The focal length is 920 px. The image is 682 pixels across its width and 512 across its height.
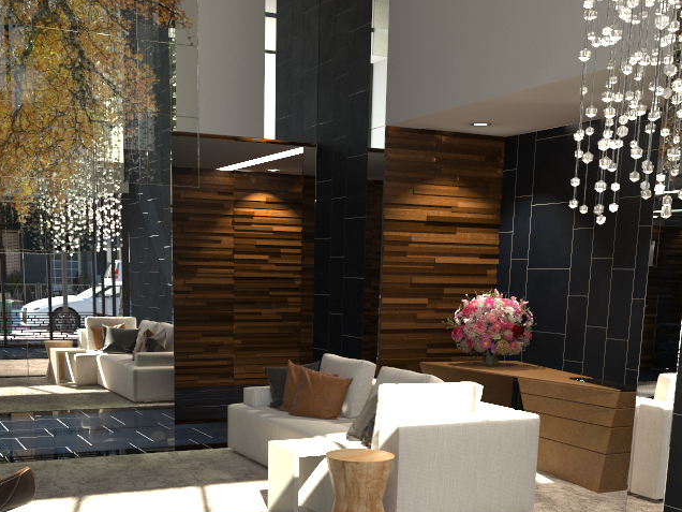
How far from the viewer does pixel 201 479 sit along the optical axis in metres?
6.64

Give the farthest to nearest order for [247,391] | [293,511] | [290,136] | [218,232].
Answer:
[218,232]
[290,136]
[247,391]
[293,511]

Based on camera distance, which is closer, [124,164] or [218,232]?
[124,164]

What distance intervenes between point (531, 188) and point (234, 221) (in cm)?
485

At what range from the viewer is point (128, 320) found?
29.2 ft

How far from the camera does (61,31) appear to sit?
7787mm

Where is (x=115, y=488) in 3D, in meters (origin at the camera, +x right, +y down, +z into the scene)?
(-1.58, 1.60, 6.26)

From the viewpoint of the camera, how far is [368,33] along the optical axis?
8.98 meters

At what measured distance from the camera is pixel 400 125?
28.2ft

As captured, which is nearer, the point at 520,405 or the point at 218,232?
the point at 520,405

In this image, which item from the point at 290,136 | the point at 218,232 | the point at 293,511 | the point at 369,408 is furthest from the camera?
the point at 218,232

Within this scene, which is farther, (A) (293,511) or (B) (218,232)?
(B) (218,232)

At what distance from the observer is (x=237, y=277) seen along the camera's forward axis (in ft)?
41.2

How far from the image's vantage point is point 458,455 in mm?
5454

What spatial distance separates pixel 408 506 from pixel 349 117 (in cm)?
481

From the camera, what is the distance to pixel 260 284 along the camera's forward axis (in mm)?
12681

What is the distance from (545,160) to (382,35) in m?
1.80

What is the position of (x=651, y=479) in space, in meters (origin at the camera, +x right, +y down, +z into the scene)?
(1.91, 1.35, 5.60)

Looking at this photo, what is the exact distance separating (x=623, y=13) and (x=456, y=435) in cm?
251

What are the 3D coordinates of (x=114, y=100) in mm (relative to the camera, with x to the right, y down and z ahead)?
(-1857, -1232, 7967)

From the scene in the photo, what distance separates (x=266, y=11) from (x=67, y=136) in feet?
8.89

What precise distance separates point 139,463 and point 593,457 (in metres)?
3.49

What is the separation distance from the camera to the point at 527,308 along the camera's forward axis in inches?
346
